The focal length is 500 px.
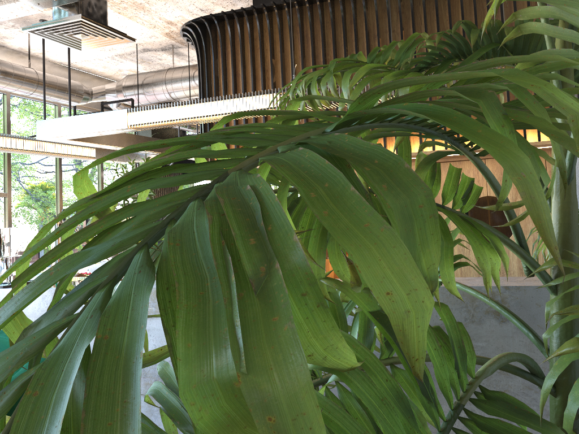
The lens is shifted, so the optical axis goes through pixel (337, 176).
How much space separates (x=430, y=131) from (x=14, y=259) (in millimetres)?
3809

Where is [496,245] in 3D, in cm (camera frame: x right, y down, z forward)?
(36, 15, 113)

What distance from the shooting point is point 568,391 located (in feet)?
4.51

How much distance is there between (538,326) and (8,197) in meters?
8.14

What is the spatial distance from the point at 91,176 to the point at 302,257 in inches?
406

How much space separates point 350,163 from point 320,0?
4248 mm

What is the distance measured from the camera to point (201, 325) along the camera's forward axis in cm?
28

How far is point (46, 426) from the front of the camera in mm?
270

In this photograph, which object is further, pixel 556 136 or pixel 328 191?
pixel 556 136

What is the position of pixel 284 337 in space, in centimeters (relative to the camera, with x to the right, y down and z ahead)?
(-3, 8, 26)

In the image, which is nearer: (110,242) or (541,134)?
(110,242)

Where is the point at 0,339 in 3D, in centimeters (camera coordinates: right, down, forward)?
(-141, 68, 211)

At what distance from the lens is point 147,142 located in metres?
0.60

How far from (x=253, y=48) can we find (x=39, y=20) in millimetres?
4105

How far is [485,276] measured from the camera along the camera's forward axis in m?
1.05

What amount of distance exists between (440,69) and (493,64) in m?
1.19

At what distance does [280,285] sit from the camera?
29 centimetres

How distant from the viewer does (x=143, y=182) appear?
507mm

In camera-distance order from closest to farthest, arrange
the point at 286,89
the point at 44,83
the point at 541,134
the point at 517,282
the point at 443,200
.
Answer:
the point at 443,200
the point at 517,282
the point at 286,89
the point at 541,134
the point at 44,83

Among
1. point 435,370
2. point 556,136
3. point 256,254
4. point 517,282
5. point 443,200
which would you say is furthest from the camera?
point 517,282

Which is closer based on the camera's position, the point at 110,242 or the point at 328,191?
the point at 328,191

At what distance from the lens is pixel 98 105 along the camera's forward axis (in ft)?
31.7

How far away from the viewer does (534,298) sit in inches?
95.6
